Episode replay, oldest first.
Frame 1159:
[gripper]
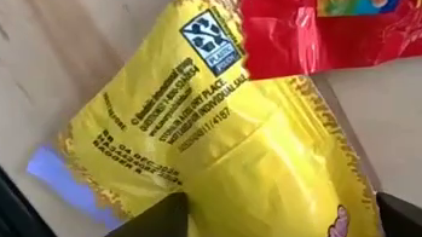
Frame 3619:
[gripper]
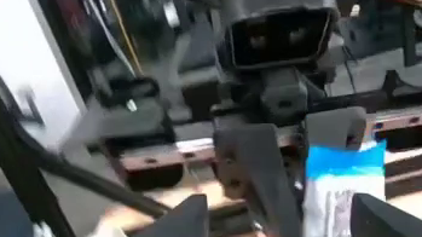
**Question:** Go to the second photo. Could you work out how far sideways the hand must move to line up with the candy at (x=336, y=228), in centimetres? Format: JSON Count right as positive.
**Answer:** {"right_cm": 2.3}

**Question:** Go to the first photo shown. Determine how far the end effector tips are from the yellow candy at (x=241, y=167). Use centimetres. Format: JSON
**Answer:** {"answer_cm": 3.0}

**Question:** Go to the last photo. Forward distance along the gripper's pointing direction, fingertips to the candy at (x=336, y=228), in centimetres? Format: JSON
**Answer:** {"answer_cm": 3.1}

